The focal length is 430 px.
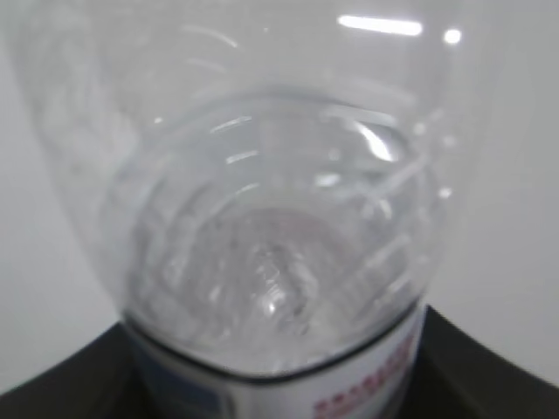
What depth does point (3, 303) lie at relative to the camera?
11.31 inches

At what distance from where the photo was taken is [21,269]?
1.009 ft

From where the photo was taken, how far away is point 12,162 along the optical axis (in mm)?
329

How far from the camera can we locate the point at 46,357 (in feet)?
0.975

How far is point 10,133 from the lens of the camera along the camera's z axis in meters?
0.333

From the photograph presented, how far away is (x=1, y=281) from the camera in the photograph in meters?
0.292

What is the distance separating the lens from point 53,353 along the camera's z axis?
303mm

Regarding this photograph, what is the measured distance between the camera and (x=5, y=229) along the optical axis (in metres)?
0.310
